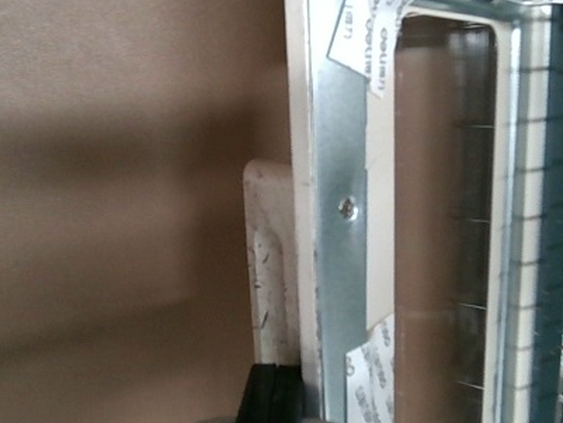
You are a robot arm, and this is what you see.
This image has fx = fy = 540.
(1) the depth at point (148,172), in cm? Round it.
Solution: Its depth is about 23 centimetres.
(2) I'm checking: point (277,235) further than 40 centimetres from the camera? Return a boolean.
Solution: False
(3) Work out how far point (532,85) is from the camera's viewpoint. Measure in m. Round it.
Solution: Around 0.23 metres.
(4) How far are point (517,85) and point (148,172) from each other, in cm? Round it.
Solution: approx 16 centimetres
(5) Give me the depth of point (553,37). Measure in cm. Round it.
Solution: Somewhere near 22 centimetres.
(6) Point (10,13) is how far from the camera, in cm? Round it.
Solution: 20 centimetres.
